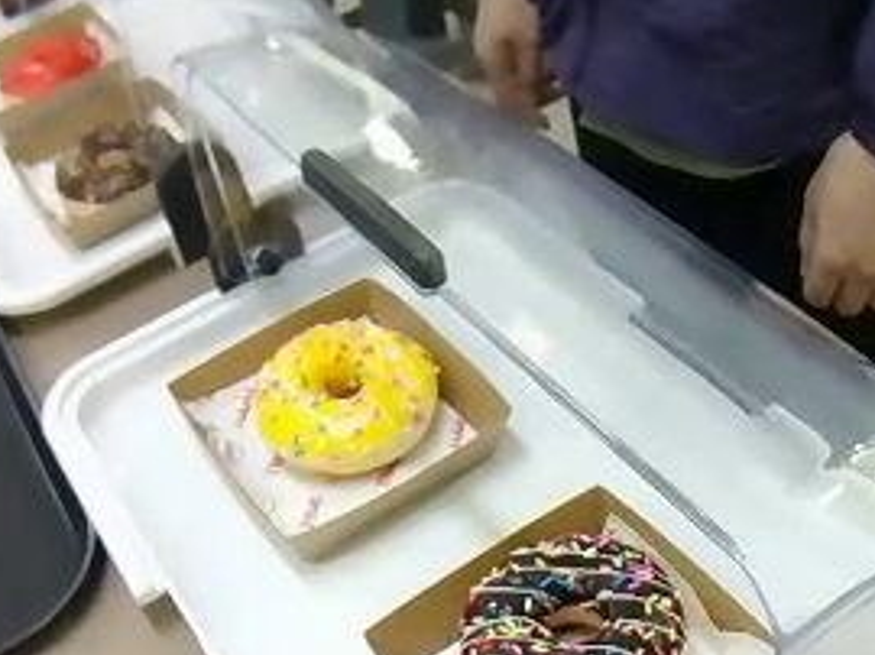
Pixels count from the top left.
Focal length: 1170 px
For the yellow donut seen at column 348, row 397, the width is 9.1 cm.
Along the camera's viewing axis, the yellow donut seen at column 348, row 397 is 60.7 cm out.
